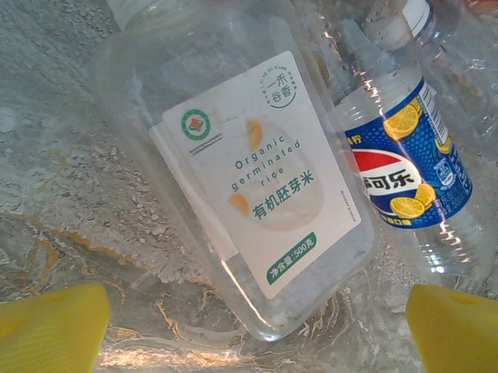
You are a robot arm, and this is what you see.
[request] To line the Pepsi bottle at [408, 168] up horizontally with the white label at [257, 179] in the image, which way should it slide, right or left?
[reply] left
[request] Taking x as the pixel column, increasing rightward, which object would argmin over x return: the Pepsi bottle at [408, 168] or the white label at [257, 179]?
[reply] the white label
